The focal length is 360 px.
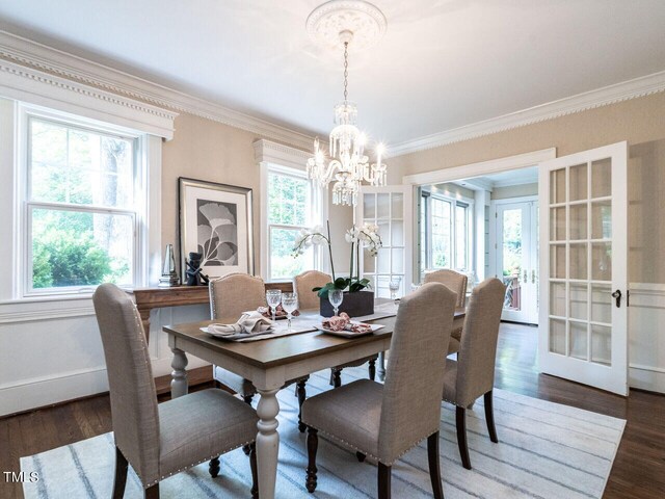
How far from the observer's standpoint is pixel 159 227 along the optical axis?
321 cm

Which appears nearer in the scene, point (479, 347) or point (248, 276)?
point (479, 347)

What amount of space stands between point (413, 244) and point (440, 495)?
3.28m

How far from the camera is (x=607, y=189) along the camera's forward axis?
10.3 ft

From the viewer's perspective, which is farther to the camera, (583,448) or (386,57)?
(386,57)

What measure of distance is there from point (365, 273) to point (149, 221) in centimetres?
277

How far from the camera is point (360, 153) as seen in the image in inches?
98.8

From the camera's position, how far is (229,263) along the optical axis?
3.65m

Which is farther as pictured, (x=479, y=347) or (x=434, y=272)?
(x=434, y=272)

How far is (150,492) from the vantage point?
51.1 inches

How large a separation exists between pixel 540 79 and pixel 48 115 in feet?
13.0

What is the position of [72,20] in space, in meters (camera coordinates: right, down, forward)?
(-1.65, -1.46, 2.27)

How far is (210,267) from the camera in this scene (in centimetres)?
351

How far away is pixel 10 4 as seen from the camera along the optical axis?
214cm

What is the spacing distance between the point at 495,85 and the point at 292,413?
10.4ft

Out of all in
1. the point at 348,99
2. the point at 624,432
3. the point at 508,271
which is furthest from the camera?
the point at 508,271

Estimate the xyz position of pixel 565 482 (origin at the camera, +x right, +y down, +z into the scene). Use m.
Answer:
(1.18, 1.18, 1.81)

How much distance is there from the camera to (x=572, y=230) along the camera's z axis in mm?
3371

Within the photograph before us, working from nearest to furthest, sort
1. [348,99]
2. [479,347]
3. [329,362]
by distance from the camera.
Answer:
1. [329,362]
2. [479,347]
3. [348,99]

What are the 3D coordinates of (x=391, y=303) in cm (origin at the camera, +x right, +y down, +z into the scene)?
(48, 44, 294)

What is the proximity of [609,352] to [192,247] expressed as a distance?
385 centimetres

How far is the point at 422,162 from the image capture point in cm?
462

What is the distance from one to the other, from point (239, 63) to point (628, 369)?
399 cm
